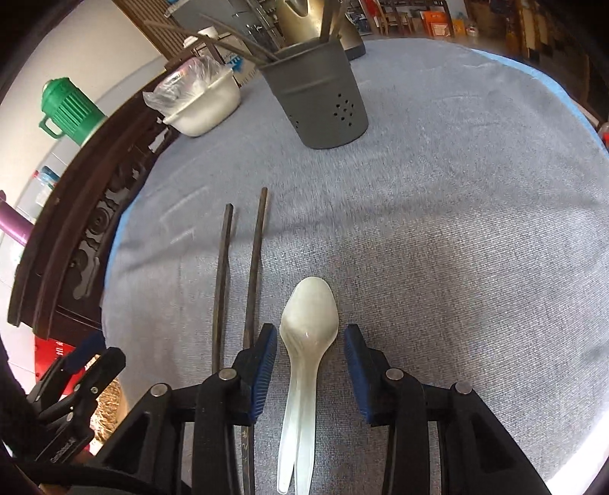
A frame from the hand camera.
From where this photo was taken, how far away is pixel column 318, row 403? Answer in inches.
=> 4.5 inches
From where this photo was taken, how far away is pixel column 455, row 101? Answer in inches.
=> 6.6 inches
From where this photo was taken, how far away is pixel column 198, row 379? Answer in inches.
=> 5.9 inches
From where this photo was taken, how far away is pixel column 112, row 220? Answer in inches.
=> 14.9 inches
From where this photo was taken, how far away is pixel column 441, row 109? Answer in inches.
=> 6.7 inches
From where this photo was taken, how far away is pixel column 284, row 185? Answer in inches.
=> 7.9 inches
